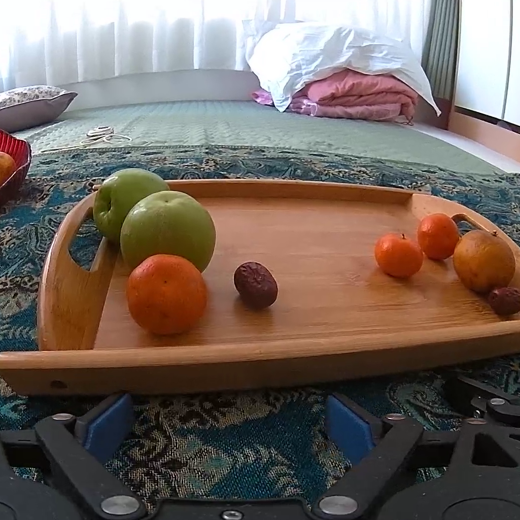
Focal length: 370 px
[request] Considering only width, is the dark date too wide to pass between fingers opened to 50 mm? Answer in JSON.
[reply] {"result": false}
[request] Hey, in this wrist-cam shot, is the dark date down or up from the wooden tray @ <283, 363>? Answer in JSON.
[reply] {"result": "up"}
